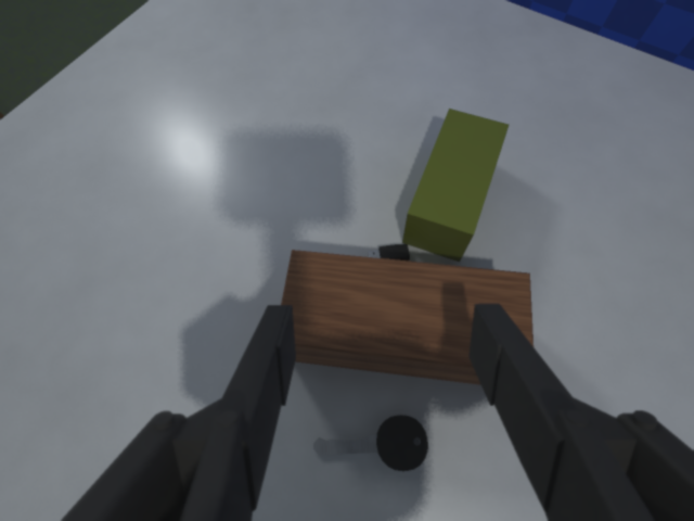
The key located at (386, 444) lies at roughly 8 inches from the camera.
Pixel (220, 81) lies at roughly 13 inches from the camera.
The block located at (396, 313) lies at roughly 8 inches from the camera.
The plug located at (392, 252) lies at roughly 10 inches from the camera.
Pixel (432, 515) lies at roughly 8 inches from the camera.
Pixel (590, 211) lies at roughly 10 inches from the camera.
